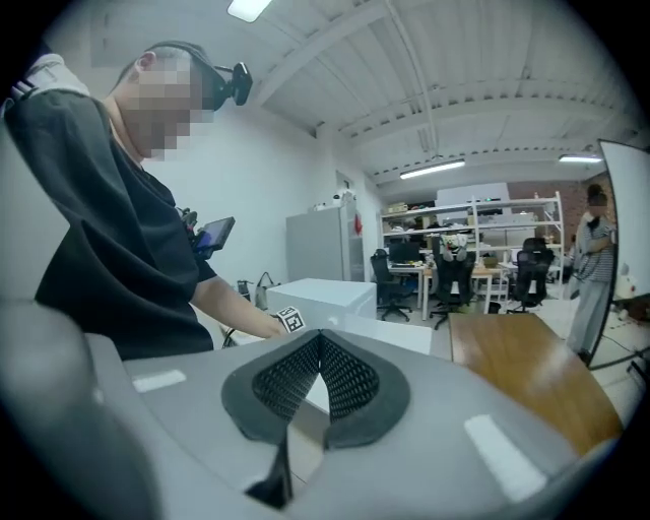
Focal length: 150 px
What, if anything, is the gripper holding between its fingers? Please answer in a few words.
Nothing; it is empty.
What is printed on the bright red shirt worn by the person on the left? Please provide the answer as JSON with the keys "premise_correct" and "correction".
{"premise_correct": false, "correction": "The shirt worn by the person on the left is not bright red; it is dark, close to black."}
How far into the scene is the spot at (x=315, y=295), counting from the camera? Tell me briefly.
Maybe 0.60 m.
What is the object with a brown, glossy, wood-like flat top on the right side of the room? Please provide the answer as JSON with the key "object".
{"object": "table"}
